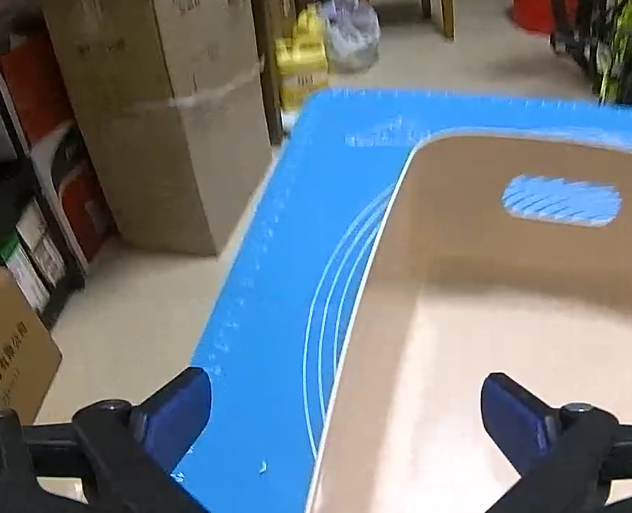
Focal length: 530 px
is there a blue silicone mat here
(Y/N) Y
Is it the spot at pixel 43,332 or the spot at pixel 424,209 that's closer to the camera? the spot at pixel 424,209
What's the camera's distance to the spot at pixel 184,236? 110.1 centimetres
